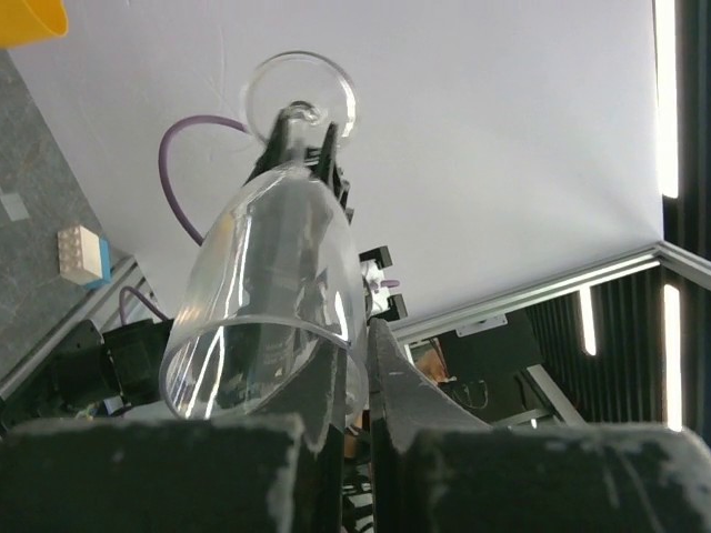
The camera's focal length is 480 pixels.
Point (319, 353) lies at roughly 11 cm from the camera.
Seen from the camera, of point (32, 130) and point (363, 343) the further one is point (32, 130).
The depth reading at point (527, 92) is 77 cm.
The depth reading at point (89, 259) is 63 cm.
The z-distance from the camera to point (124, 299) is 74 cm.
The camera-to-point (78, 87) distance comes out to 71 cm.
